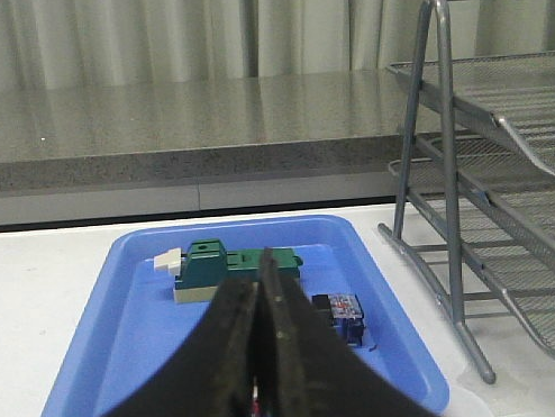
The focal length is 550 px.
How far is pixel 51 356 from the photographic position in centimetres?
46.2

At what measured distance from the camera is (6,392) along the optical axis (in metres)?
0.423

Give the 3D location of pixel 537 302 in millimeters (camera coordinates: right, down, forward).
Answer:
(225, 81, 494)

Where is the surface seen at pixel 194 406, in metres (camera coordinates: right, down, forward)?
(-0.011, 0.025, 0.072)

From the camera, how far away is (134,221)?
732 mm

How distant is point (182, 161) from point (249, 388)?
62.3 cm

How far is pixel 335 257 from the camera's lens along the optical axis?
59.7 centimetres

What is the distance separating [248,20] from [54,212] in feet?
2.138

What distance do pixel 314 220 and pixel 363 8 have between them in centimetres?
71.3

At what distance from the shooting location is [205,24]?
117.2cm

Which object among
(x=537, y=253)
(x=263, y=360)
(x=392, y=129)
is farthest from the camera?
(x=392, y=129)

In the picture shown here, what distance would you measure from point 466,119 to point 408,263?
0.204 metres

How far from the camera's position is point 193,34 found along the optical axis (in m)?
1.157

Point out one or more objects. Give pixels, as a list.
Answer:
- grey stone ledge [121, 126]

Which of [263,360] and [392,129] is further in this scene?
[392,129]

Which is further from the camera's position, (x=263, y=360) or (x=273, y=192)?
(x=273, y=192)

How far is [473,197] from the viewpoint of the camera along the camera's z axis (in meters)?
0.432

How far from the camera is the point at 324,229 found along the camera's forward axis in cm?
62.6
